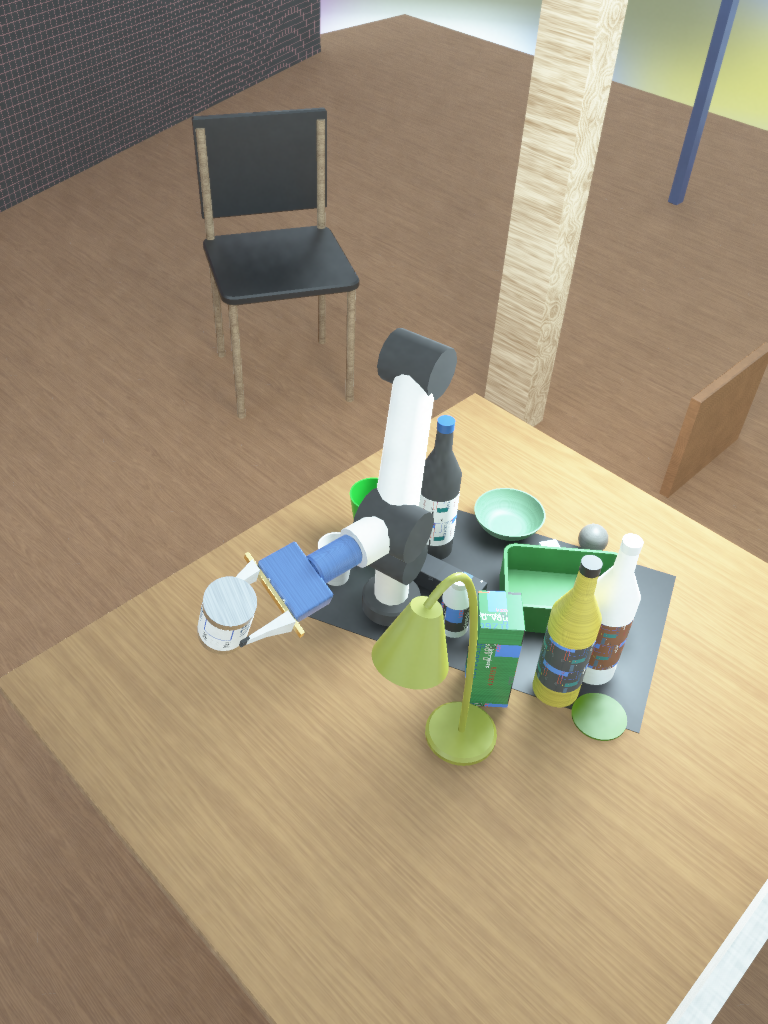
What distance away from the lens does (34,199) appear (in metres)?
4.173

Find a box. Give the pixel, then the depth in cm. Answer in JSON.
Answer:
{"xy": [497, 647], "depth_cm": 134.5}

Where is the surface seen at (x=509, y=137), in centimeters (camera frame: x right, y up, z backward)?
(69.7, 208.0, -498.2)

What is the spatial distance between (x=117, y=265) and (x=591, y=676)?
3002 millimetres

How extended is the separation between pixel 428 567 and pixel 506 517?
24.1 cm

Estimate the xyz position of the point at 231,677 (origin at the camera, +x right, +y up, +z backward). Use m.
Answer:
(-0.250, -0.272, -1.473)

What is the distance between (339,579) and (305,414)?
1.531 m

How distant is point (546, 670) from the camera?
55.63 inches

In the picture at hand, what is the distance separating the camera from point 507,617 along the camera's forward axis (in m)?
1.333

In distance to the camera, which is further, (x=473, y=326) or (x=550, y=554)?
(x=473, y=326)

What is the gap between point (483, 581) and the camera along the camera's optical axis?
5.243ft

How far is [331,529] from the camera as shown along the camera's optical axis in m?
1.735

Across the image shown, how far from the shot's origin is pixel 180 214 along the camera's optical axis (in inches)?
162.34

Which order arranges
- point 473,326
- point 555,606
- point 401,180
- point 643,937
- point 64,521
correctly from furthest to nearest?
point 401,180 > point 473,326 > point 64,521 > point 555,606 > point 643,937

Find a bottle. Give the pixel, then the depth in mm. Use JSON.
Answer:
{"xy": [441, 489], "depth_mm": 1560}

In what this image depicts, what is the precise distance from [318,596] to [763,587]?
37.28 inches

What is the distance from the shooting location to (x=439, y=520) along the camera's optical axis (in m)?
1.611

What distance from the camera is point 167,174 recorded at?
4.436 metres

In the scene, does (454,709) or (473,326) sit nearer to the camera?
(454,709)
